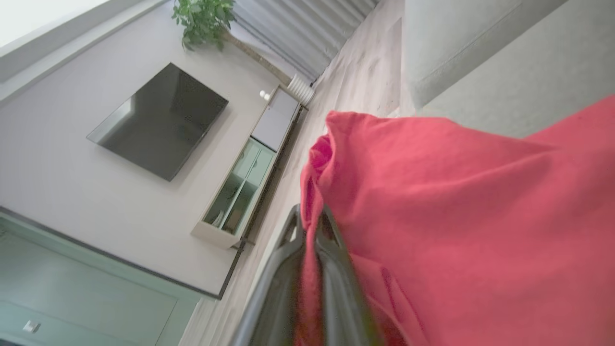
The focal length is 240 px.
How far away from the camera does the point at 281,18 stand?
324.6 cm

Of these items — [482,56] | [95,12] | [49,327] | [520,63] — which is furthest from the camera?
[95,12]

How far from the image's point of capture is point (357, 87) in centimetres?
184.6

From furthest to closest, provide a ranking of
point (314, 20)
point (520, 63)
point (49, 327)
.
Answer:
point (314, 20), point (49, 327), point (520, 63)

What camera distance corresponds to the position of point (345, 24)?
311.2 cm

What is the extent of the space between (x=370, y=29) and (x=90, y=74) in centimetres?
275.6

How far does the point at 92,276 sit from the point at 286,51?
3627 mm

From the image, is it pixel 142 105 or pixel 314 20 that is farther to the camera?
pixel 314 20

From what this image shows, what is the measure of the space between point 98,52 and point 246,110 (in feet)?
4.970

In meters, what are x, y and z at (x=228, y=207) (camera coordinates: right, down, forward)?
(-0.735, 0.146, 2.198)

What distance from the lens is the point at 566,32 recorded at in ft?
0.582

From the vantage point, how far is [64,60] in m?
1.980

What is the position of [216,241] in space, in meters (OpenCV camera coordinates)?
(-0.820, 0.446, 2.115)

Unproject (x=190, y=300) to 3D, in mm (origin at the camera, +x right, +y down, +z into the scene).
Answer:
(-1145, 1061, 2290)

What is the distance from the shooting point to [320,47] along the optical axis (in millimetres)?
3420

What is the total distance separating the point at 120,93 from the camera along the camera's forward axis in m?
2.186

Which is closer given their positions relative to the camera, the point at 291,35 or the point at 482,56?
the point at 482,56

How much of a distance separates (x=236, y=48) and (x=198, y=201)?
7.469 feet

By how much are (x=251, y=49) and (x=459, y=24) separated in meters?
3.245

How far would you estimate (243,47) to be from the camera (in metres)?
3.004

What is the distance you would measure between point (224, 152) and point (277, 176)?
0.620 metres

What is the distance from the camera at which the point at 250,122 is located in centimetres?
286.3

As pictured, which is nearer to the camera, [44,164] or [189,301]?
[44,164]
